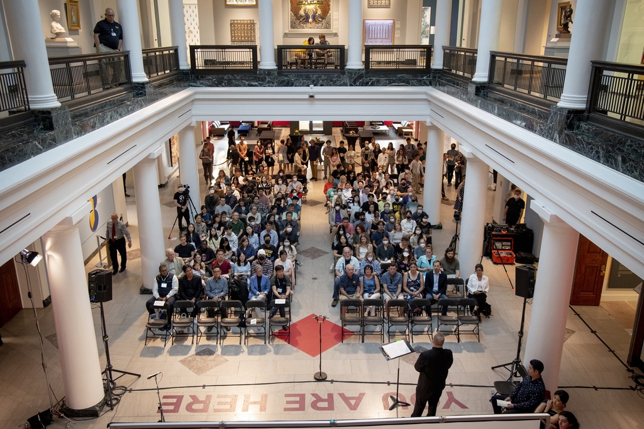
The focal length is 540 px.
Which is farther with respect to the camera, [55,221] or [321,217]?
[321,217]

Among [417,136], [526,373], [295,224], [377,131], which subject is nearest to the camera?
[526,373]

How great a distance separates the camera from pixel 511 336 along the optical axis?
11.1 m

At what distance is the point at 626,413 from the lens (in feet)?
28.8

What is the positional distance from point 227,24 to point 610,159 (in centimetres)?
2436

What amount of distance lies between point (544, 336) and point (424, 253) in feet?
13.8

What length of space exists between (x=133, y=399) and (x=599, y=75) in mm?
8778

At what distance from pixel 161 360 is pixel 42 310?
13.2ft

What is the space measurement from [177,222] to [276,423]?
12.8 meters

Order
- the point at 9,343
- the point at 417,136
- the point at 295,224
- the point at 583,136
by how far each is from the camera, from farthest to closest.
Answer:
the point at 417,136 → the point at 295,224 → the point at 9,343 → the point at 583,136

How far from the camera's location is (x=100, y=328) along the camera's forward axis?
11.5 m

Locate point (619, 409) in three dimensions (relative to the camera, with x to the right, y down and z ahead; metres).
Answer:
(4.90, 3.21, 8.89)

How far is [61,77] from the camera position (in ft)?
28.6

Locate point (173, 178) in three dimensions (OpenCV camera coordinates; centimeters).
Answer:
(-654, -157, 2381)

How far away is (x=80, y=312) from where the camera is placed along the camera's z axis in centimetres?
841

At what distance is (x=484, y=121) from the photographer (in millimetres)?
9945

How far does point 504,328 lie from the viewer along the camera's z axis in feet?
37.5

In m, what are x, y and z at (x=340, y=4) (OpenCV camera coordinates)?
(0.95, -10.72, 27.50)

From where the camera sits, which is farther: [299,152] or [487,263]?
[299,152]

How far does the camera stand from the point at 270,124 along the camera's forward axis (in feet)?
107

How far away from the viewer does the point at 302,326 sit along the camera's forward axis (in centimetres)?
1156

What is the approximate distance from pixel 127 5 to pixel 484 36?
24.9 ft

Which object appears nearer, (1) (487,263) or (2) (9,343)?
(2) (9,343)
